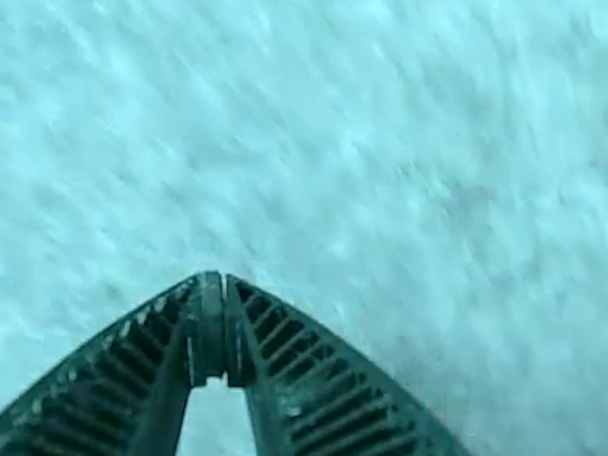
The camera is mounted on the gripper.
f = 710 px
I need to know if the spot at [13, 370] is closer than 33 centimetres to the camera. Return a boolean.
true
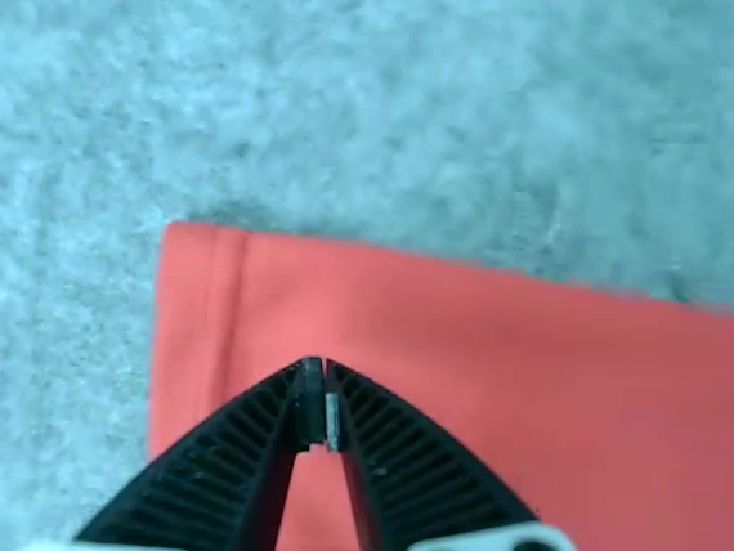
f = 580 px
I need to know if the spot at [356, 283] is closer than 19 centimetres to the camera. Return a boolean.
true
